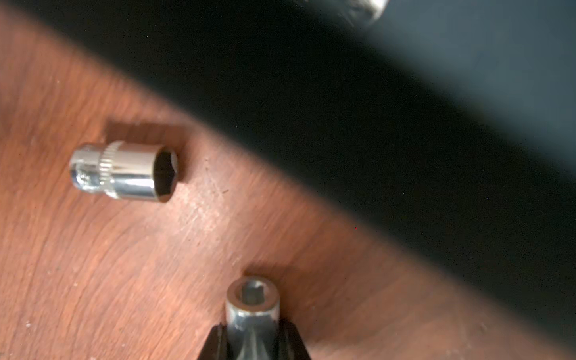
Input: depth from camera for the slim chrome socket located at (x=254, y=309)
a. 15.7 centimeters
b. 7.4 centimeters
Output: b
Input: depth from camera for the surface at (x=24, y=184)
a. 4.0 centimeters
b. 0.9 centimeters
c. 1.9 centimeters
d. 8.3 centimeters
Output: d
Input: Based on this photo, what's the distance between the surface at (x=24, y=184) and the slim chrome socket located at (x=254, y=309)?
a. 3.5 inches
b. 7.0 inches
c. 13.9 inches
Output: a
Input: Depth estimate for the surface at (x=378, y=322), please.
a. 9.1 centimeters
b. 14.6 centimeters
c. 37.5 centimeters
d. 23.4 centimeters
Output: a
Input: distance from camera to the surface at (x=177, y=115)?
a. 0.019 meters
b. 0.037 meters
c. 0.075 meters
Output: c
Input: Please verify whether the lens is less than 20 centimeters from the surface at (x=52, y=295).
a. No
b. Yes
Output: b
